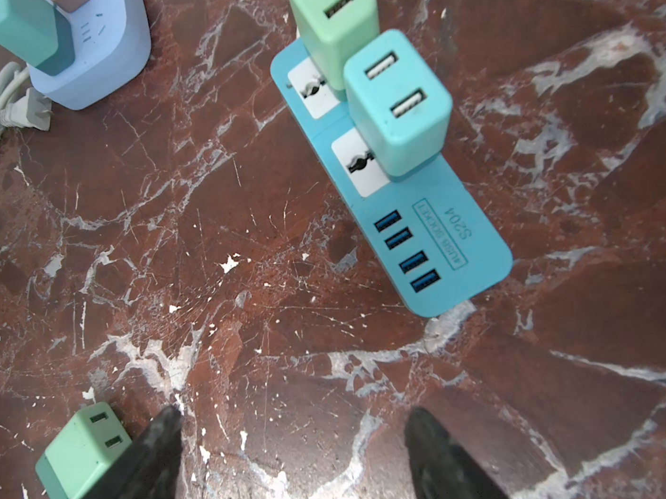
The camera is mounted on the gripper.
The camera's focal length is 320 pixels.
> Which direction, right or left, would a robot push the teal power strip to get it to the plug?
left
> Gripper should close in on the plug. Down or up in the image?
down
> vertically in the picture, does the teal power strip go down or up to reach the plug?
down
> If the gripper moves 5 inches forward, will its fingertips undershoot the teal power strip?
No
